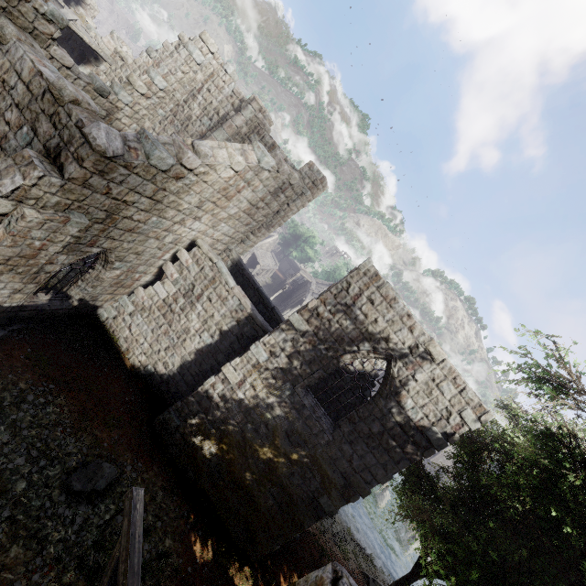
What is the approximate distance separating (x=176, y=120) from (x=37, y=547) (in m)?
18.7

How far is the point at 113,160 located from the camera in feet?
22.8

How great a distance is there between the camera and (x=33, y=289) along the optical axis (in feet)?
29.6

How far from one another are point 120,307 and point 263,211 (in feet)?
25.3

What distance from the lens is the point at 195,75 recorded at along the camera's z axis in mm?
16297

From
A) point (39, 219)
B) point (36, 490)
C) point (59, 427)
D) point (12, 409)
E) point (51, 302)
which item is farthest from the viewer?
point (51, 302)

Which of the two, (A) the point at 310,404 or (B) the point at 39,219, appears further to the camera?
(A) the point at 310,404

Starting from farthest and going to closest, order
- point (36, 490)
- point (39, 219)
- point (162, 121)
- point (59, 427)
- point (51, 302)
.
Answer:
point (162, 121) > point (51, 302) > point (59, 427) > point (36, 490) > point (39, 219)

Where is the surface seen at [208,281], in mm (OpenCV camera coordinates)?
(-3446, -466, 11922)

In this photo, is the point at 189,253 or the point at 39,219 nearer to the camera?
the point at 39,219

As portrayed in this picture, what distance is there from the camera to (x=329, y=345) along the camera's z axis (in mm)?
9711

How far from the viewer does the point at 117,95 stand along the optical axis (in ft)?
48.9

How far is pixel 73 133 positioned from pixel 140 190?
1947 millimetres

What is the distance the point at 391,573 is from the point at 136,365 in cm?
2354

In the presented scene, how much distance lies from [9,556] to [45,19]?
1288 centimetres

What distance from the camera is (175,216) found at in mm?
10359

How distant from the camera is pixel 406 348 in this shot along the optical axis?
9250 mm

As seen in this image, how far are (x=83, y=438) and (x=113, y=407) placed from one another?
1.50 metres

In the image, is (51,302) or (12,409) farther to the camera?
(51,302)

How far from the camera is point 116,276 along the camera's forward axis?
11.2m

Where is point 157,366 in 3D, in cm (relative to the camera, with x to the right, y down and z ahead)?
(-573, 311, 1235)

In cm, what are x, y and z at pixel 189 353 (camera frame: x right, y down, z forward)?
(-424, 251, 1206)

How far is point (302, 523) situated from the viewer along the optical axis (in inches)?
388
